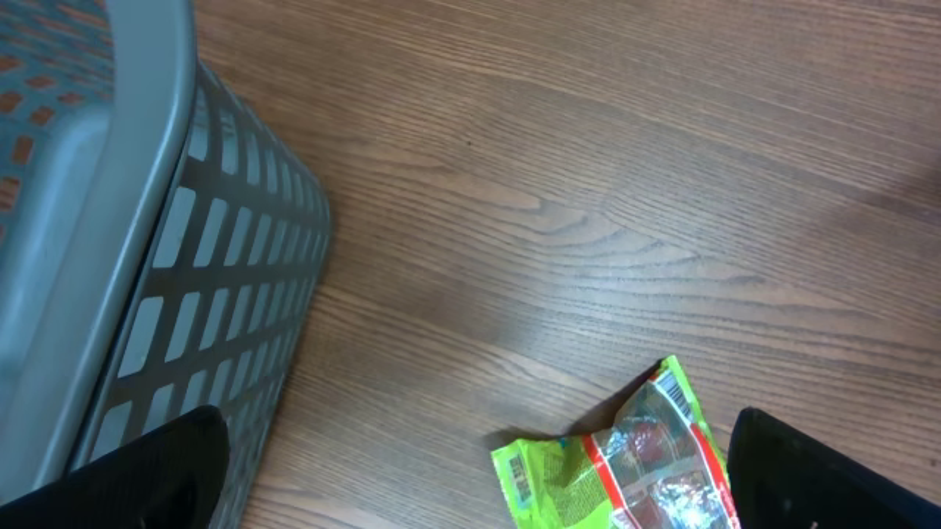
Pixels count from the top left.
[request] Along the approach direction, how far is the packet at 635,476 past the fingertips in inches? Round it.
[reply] approximately 7 in
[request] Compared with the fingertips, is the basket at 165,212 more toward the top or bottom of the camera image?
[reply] top
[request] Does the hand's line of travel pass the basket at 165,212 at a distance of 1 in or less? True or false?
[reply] false
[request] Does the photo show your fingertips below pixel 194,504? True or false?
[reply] false
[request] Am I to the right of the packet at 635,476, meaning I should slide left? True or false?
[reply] false
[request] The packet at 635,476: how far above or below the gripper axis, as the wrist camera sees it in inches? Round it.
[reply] down by 8 in
